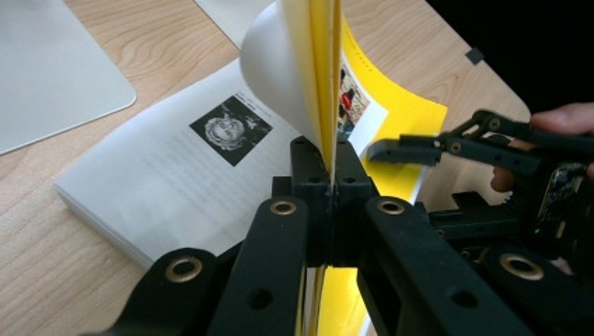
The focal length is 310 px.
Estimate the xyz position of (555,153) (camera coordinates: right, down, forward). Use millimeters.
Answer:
(140, -8, 163)

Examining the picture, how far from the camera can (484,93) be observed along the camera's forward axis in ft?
1.284

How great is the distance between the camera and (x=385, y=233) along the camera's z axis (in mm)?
66

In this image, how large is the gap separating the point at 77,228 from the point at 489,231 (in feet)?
0.716

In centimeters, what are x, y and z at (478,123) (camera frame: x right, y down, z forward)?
(10.3, -2.5, 17.1)

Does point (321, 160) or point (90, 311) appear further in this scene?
point (90, 311)

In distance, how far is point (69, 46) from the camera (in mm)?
169

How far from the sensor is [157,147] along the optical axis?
16.8 cm

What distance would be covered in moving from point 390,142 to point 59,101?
7.18 inches

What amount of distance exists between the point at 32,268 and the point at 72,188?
36 mm

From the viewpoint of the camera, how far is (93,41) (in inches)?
6.98

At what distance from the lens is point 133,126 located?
16.7cm

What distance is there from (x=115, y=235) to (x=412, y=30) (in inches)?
15.23

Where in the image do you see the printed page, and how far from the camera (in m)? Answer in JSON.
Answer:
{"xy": [175, 168], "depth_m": 0.167}

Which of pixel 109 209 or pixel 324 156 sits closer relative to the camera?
pixel 324 156

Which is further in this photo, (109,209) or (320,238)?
(109,209)

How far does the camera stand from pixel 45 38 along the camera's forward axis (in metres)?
0.165

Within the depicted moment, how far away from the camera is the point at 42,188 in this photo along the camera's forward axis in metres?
0.136
